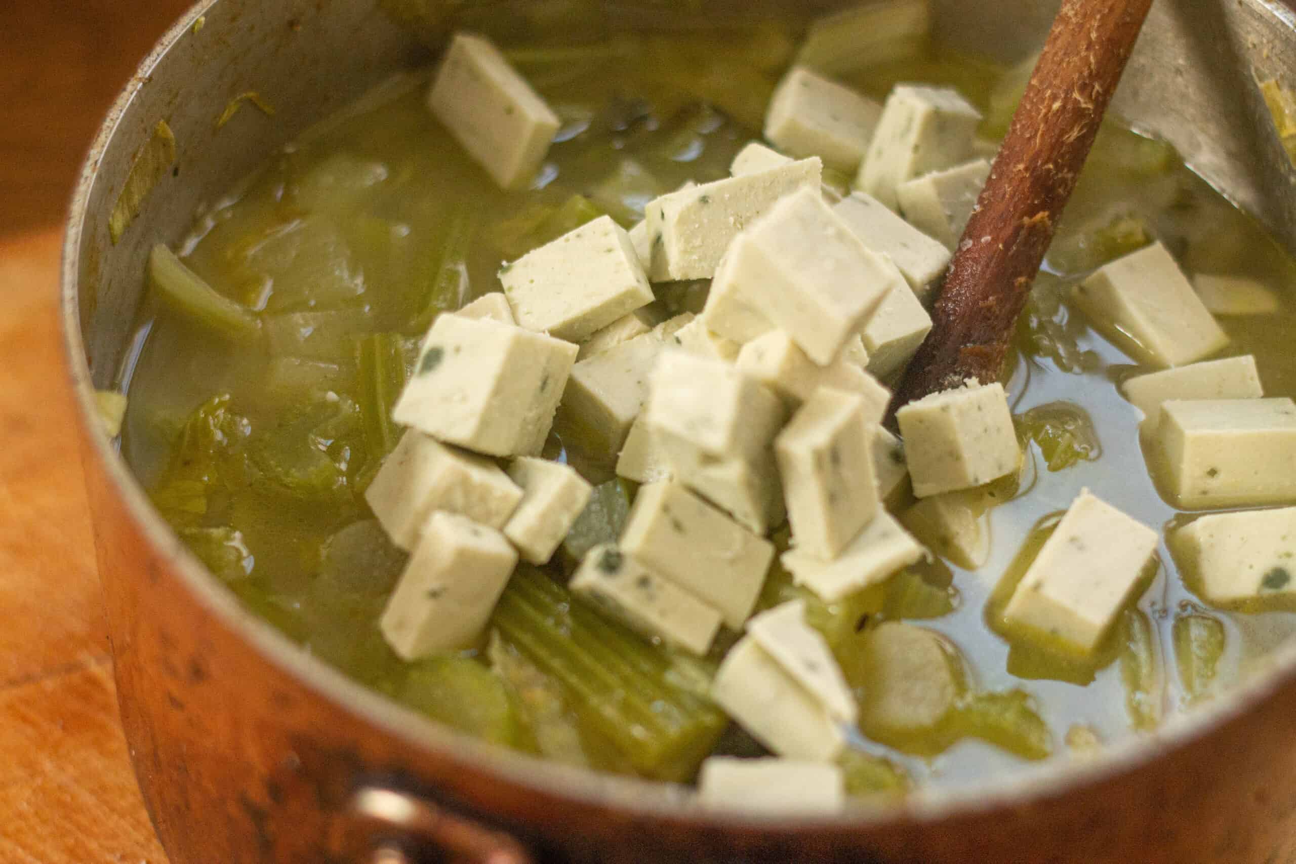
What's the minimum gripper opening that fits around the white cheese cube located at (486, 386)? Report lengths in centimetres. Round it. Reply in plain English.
To grasp the white cheese cube located at (486, 386), the gripper must open about 2 cm.
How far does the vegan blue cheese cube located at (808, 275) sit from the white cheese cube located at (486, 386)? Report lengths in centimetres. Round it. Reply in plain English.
distance from the white cheese cube located at (486, 386) to the vegan blue cheese cube located at (808, 275) is roughly 5 cm
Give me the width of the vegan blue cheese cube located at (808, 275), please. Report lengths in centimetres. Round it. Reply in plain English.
The vegan blue cheese cube located at (808, 275) has a width of 2 cm.
